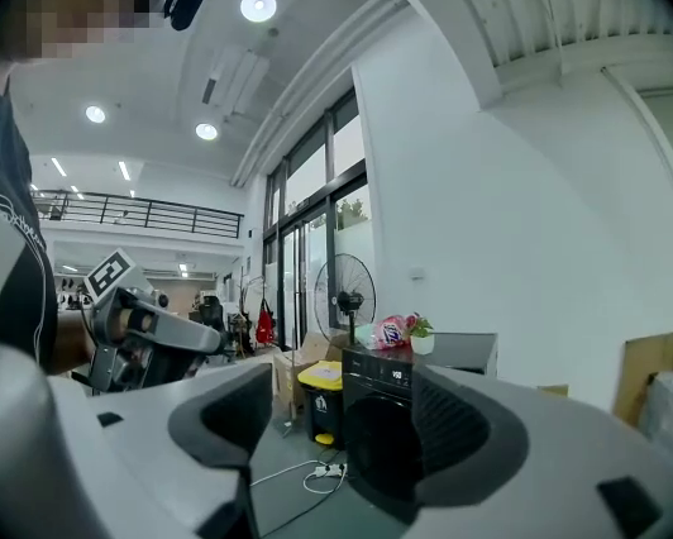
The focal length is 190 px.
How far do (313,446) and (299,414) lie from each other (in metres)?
0.30

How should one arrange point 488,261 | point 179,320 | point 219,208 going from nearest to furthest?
point 179,320, point 488,261, point 219,208

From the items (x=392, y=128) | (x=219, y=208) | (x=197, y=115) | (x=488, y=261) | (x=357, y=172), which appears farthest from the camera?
(x=219, y=208)

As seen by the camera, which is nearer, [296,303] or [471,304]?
[471,304]

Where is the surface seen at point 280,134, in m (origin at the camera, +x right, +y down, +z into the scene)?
(-1.239, -2.974, 3.654)

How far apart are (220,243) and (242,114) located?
10.287ft

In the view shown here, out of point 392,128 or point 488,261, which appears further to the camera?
point 392,128

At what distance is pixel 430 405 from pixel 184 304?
659.3cm

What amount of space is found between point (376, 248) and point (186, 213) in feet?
16.17

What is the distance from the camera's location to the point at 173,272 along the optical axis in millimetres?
4707

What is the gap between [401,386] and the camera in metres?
0.58

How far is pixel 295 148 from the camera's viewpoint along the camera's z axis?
386.0 cm

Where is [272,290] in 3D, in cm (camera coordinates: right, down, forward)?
(-133.1, 43.2, 386.7)

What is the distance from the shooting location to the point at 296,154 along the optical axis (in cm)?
384.1

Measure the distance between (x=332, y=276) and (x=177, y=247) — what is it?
4096 millimetres

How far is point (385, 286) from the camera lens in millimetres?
1601

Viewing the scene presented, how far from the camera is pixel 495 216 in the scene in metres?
1.00

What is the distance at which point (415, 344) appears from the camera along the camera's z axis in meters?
0.67

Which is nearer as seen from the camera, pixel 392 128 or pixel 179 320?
pixel 179 320

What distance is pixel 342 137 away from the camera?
8.974ft

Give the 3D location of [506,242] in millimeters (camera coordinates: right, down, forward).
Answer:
(1051, -174, 950)

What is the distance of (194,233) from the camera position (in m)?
4.13

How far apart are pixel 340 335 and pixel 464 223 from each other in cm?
153.8
